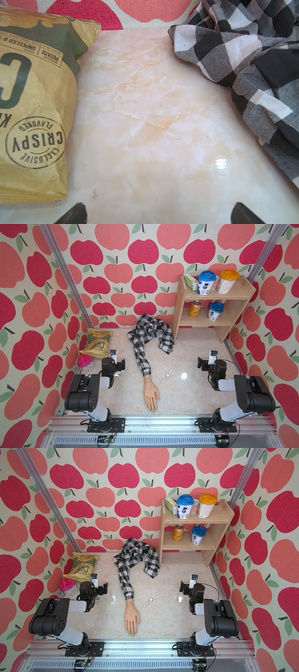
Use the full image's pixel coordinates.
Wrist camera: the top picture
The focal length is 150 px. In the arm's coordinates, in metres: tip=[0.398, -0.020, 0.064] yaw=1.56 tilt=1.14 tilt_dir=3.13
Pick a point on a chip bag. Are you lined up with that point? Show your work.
Chip bag: at (1, 101)
Where the gripper would land if lowered straight down: (162, 223)
Error right in the image ≈ -0.141 m
Error up in the image ≈ 0.079 m
Image right, in the arm's axes = (cos(yaw), sin(yaw)) = (cos(1.56), sin(1.56)) = (0.011, 1.000)
Image up, in the arm's axes = (-sin(yaw), cos(yaw)) = (-1.000, 0.011)
Move = error right × image right + error up × image up = -0.141 × (0.011, 1.000) + 0.079 × (-1.000, 0.011) = (-0.081, -0.140) m
Target = tip + move = (0.398, -0.020) + (-0.081, -0.140) = (0.317, -0.160) m
Length of the move = √((-0.081)² + (-0.140)²) = 0.162 m
Lined up (within 0.02 m)? 0.162 ≥ 0.02, so no
